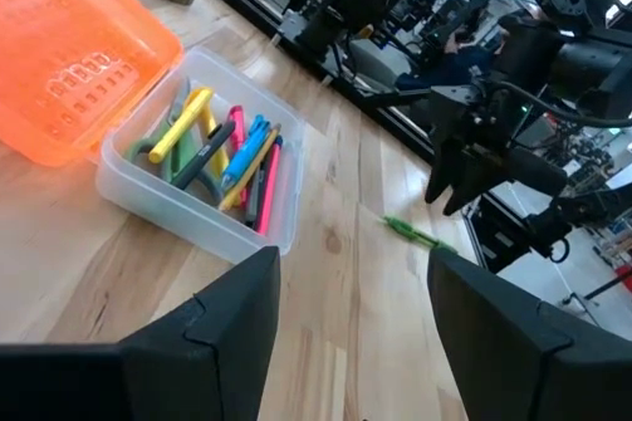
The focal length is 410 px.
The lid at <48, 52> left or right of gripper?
left
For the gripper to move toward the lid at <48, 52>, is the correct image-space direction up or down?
up
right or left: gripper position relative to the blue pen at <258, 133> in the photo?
right
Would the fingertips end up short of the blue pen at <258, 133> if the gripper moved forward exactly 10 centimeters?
yep
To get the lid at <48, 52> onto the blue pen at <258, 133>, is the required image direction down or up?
down
